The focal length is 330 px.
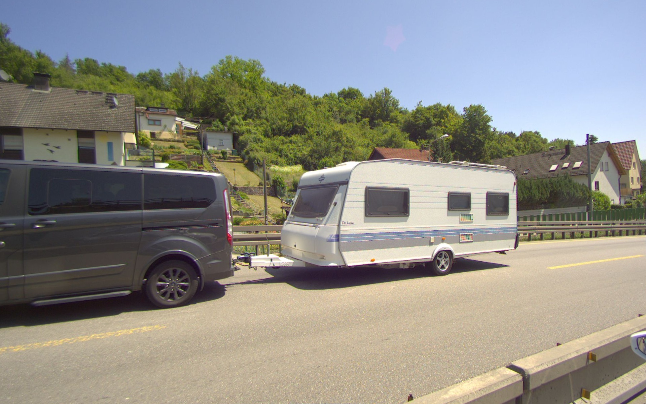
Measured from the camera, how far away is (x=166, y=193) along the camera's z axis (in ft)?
15.3

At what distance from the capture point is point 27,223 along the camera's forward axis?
401cm

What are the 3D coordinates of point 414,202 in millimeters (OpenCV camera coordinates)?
(1882, -36, 6996)

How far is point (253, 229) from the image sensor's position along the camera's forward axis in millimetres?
5425

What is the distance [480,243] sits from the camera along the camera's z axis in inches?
319

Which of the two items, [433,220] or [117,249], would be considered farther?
[433,220]

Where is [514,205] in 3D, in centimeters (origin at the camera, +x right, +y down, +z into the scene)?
(515, 4, 901)

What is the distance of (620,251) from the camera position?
447 inches

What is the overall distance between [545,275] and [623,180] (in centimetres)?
7246

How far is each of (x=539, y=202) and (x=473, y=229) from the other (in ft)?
110

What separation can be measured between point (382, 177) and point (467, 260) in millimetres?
3110

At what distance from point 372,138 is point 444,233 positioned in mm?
67734

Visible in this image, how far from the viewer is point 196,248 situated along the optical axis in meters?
4.92

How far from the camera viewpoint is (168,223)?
4671 mm

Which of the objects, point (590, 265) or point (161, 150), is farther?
point (161, 150)

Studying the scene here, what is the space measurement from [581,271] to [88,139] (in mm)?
33925

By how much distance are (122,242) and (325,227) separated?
4.16 m

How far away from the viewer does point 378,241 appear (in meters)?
6.54

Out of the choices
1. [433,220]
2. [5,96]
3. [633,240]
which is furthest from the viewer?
[5,96]

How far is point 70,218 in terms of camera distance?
4.21 metres

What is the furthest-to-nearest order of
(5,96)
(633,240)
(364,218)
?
1. (5,96)
2. (633,240)
3. (364,218)

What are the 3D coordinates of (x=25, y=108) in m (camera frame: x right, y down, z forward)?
(-24.69, -7.58, 27.25)

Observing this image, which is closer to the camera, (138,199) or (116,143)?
(138,199)
